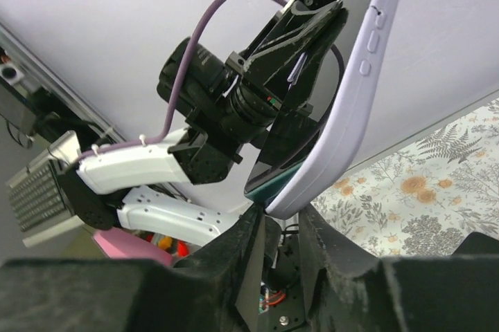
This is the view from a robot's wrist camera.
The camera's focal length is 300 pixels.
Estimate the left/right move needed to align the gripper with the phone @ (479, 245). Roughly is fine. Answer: Right: 26 centimetres
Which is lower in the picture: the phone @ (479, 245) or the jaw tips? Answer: The phone @ (479, 245)
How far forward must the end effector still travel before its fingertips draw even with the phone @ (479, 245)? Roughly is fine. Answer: Approximately 9 centimetres
